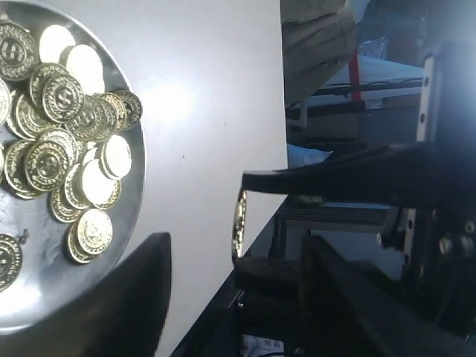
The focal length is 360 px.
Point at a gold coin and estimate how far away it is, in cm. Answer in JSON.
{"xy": [94, 224], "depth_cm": 29.1}
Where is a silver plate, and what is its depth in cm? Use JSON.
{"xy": [48, 282], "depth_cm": 25.5}
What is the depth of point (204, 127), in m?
0.483
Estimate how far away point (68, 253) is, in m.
0.271
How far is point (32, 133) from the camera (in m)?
0.241
